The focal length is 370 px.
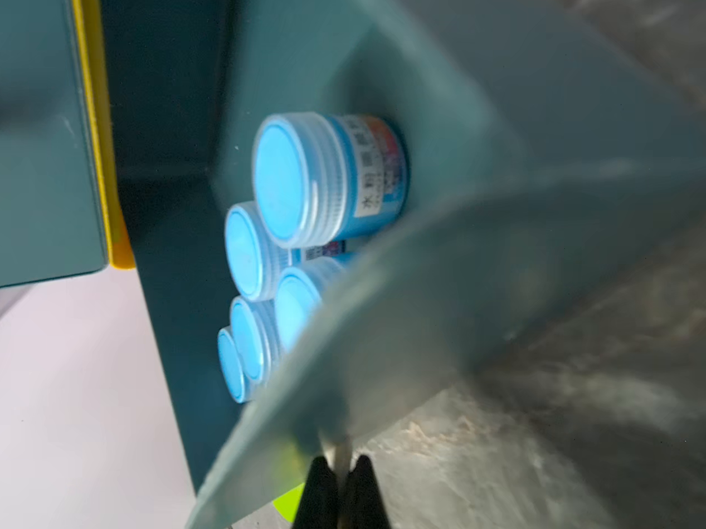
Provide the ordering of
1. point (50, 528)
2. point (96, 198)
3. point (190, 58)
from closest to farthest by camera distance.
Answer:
point (96, 198) → point (190, 58) → point (50, 528)

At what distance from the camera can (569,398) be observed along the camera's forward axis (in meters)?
0.083

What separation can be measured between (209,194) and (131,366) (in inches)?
18.59

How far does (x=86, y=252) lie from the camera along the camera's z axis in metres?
0.175

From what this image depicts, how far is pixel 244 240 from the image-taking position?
124mm

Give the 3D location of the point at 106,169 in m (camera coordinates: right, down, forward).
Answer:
(-0.101, -0.037, 0.148)

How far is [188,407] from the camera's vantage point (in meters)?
0.164

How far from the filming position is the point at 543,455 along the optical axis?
0.090 m

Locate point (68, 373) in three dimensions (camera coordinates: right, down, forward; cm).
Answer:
(-42.1, 15.0, 52.8)

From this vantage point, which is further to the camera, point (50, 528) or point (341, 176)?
point (50, 528)

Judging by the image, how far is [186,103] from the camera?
19.2 cm

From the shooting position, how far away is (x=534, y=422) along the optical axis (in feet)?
0.297

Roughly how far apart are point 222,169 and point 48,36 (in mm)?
115

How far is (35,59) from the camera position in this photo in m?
0.106

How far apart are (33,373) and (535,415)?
662 mm

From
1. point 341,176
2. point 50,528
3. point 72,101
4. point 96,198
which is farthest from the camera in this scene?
point 50,528

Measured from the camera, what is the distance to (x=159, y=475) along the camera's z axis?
0.569 m

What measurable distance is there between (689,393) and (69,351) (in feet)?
2.220

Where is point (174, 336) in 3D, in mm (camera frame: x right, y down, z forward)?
(-87, 33, 178)

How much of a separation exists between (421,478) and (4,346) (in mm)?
635

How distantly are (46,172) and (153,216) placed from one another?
6.9cm

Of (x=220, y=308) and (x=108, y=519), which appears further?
(x=108, y=519)

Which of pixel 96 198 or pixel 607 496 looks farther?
pixel 96 198
